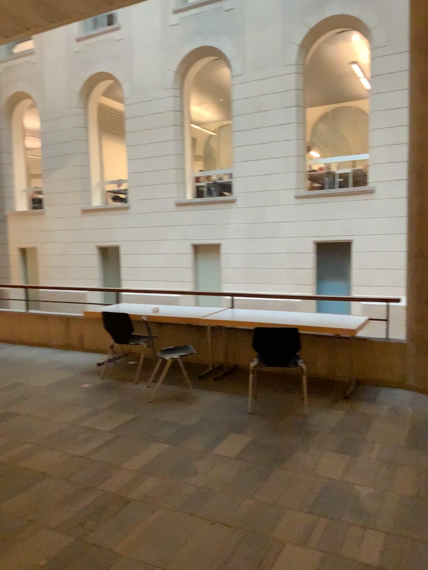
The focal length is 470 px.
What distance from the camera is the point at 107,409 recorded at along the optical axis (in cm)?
449

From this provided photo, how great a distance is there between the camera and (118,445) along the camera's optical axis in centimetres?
369

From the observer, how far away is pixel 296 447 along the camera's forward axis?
3594 mm

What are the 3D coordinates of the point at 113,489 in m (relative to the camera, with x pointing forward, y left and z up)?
(3.03, 0.65, -1.32)

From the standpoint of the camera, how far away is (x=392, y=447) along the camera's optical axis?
357cm

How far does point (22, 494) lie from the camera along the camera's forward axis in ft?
9.84

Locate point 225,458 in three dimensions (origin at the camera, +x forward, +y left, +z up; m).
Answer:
(3.44, -0.07, -1.28)

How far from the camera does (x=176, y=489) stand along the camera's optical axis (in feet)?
9.91

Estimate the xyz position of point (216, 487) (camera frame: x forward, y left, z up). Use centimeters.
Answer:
(304, -1, -131)

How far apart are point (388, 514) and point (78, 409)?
2903 millimetres

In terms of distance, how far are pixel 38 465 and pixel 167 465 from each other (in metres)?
0.93

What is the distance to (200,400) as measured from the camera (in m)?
4.72

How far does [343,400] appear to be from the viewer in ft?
15.0

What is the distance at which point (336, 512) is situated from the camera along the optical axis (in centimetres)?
274
